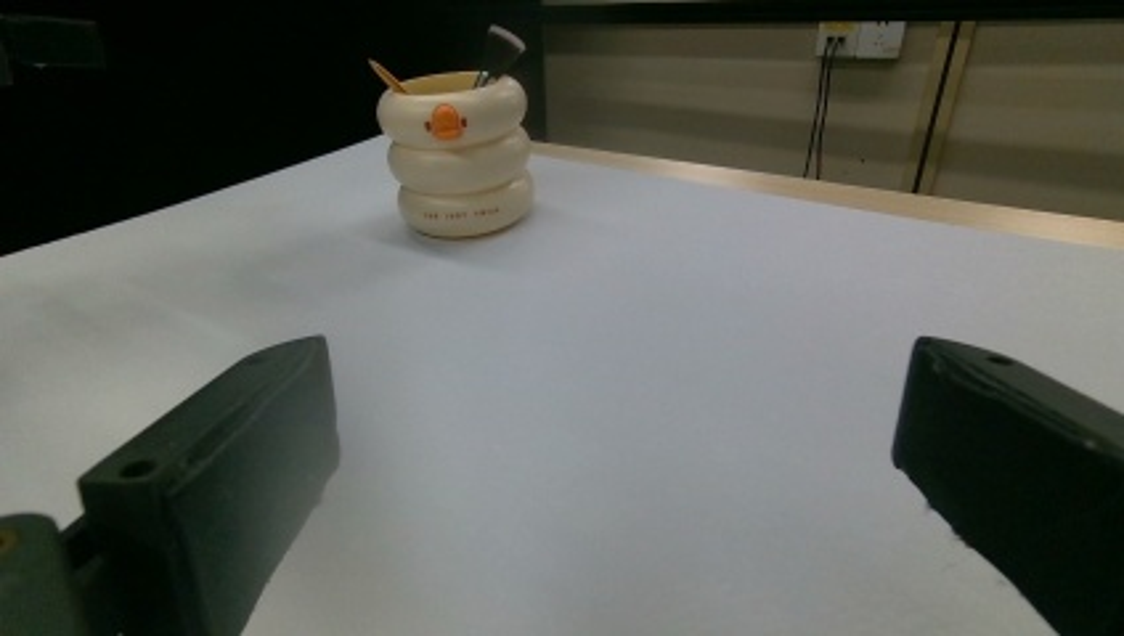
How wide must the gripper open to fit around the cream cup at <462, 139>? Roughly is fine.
I'd say 10 centimetres.
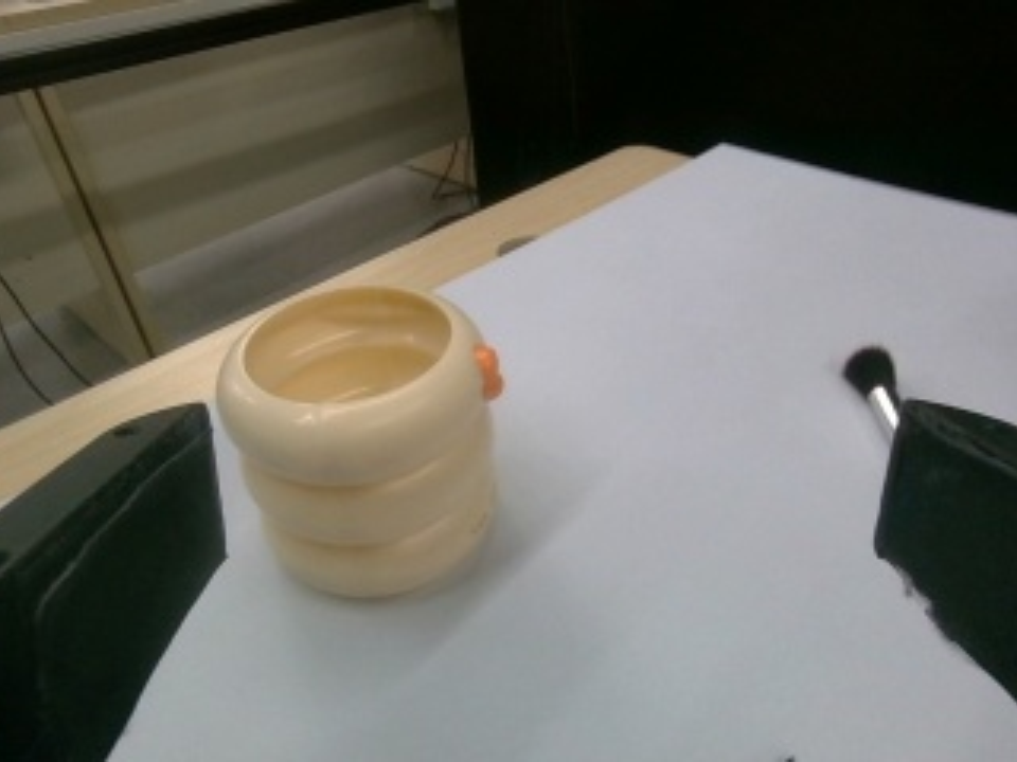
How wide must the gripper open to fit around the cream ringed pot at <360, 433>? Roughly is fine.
I'd say 10 centimetres.
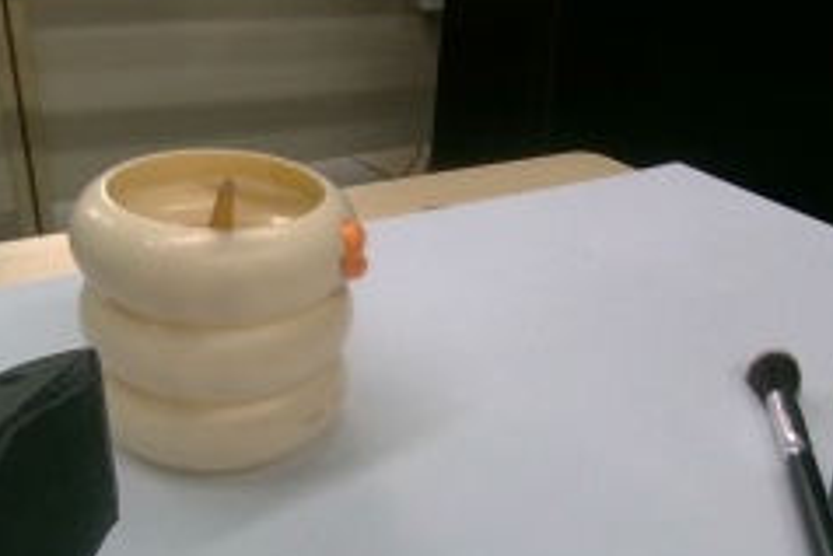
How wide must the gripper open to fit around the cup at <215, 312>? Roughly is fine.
I'd say 10 centimetres.
